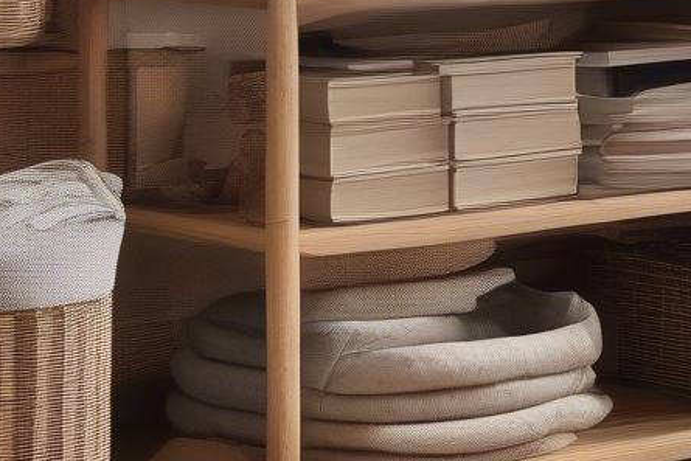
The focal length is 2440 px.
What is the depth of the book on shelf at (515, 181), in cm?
326.2
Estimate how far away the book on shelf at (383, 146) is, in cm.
311.3
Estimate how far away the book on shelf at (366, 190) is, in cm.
312.3
